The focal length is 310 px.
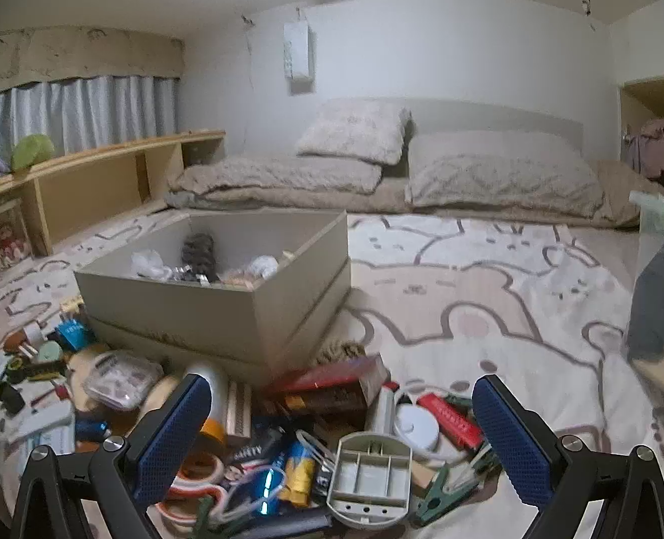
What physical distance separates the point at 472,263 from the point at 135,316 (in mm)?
534

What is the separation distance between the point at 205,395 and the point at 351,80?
1.404 metres

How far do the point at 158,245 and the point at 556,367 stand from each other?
0.590 m

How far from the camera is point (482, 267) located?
511mm

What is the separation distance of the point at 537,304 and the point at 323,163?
33.64 inches

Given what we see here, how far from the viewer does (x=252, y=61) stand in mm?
1253

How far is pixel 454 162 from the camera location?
0.875m

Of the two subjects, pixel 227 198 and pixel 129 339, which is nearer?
pixel 129 339

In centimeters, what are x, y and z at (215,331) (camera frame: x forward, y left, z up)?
(24.4, 9.8, -5.1)

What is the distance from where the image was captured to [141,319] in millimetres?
278

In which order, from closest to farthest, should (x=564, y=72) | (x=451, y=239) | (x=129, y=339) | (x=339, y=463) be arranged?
(x=339, y=463) < (x=129, y=339) < (x=451, y=239) < (x=564, y=72)

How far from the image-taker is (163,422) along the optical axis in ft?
0.247

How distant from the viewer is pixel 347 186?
37.63 inches

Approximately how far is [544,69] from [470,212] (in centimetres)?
87.4

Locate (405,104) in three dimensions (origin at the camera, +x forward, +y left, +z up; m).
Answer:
(1.162, -0.305, 0.711)

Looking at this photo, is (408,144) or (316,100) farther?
(316,100)

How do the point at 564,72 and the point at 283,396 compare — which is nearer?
the point at 283,396

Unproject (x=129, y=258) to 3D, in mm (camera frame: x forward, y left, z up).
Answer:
(408, 314, 21)

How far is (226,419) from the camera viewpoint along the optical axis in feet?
0.697

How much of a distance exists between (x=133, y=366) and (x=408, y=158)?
1093 mm

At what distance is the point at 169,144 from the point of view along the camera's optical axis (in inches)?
45.87

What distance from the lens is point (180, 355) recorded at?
0.269 metres

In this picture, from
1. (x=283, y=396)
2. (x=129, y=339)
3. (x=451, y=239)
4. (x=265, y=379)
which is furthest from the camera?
(x=451, y=239)
